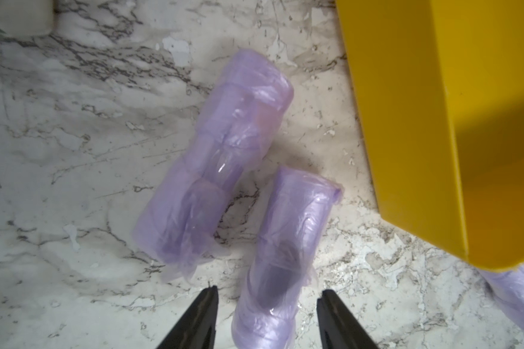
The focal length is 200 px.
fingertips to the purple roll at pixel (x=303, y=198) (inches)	2
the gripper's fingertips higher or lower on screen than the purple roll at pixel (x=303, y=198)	lower
